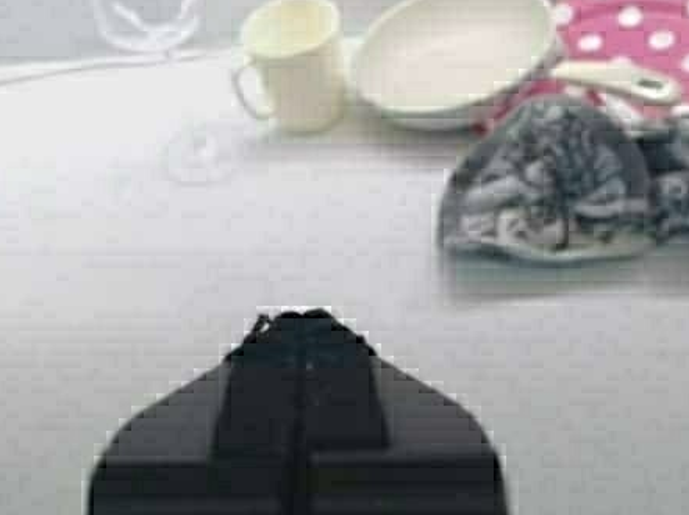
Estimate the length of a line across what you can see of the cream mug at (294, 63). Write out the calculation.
Physical size ~ 7.2 cm
Opposite edges: (244, 63), (342, 63)
Size in pixels = 342 - 244 = 98 px
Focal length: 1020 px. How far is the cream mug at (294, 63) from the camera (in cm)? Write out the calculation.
Depth = focal length * physical size / size in pixels = 1020 * 7.2 / 98 = 74.9 cm
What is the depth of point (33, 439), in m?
0.64
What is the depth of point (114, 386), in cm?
65.8
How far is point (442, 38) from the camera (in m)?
0.79
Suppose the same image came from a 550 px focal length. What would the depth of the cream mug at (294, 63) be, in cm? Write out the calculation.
Depth = focal length * physical size / size in pixels = 550 * 7.2 / 98 = 40.4 cm
